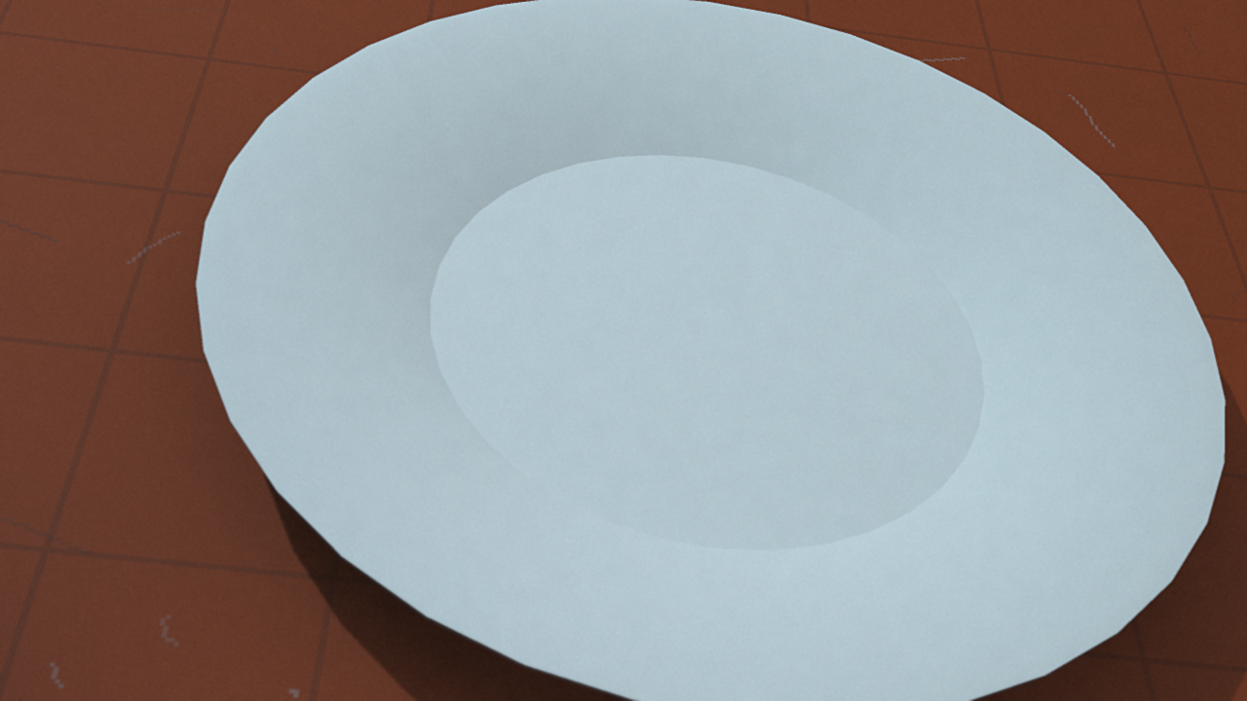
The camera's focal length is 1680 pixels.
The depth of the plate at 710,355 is 270 mm.
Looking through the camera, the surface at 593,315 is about 273 mm away.
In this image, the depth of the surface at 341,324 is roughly 254 mm.
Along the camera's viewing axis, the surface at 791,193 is 304 mm out.
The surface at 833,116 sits 312 mm from the camera.
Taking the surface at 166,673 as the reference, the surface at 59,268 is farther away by 50 mm.
